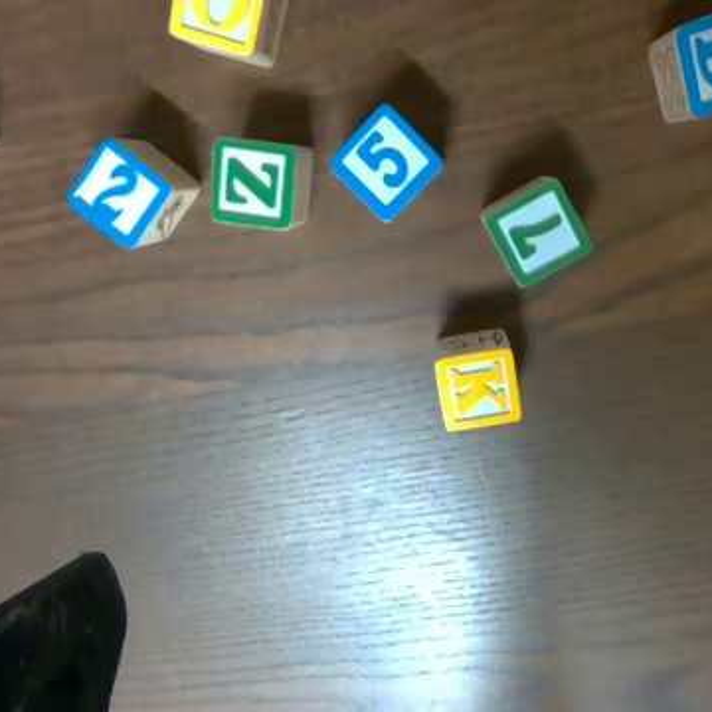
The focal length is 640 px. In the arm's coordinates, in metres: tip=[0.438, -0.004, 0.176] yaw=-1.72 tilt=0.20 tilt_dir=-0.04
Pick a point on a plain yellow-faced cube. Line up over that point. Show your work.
Plain yellow-faced cube: pixel (477, 378)
Spot straight below the gripper: (436, 342)
Gap right in the picture ≈ 0.016 m
Gap up in the picture ≈ -0.011 m
Picture right, in the arm's axes = (cos(yaw), sin(yaw)) = (cos(-1.72), sin(-1.72)) = (-0.149, -0.989)
Picture up, in the arm's axes = (-sin(yaw), cos(yaw)) = (0.989, -0.149)
Move = gap right × picture right + gap up × picture up = 0.016 × (-0.149, -0.989) + (-0.011) × (0.989, -0.149) = (-0.013, -0.014) m
Target = tip + move = (0.438, -0.004) + (-0.013, -0.014) = (0.425, -0.018) m
Length of the move = √((-0.013)² + (-0.014)²) = 0.019 m
Lined up to begin with (within 0.02 m)? 0.019 < 0.02, so yes
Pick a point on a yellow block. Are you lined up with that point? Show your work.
Yellow block: pixel (226, 32)
Spot straight below the gripper: (436, 342)
Gap right in the picture ≈ -0.071 m
Gap up in the picture ≈ 0.112 m
Picture right, in the arm's axes = (cos(yaw), sin(yaw)) = (cos(-1.72), sin(-1.72)) = (-0.149, -0.989)
Picture up, in the arm's axes = (-sin(yaw), cos(yaw)) = (0.989, -0.149)
Move = gap right × picture right + gap up × picture up = -0.071 × (-0.149, -0.989) + 0.112 × (0.989, -0.149) = (0.121, 0.054) m
Target = tip + move = (0.438, -0.004) + (0.121, 0.054) = (0.559, 0.050) m
Length of the move = √(0.121² + 0.054²) = 0.133 m
Lined up (within 0.02 m)? 0.133 ≥ 0.02, so no
